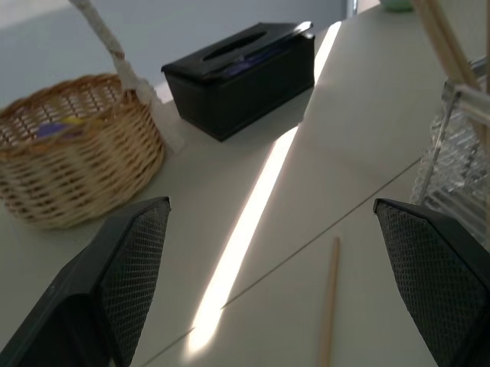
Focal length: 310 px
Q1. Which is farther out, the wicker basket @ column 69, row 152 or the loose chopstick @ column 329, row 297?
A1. the wicker basket

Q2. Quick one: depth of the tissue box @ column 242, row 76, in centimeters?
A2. about 40.5 centimeters

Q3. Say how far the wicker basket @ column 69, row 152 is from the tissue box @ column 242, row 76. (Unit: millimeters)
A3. about 229 millimeters

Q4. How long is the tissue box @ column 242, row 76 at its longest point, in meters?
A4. about 0.230 meters

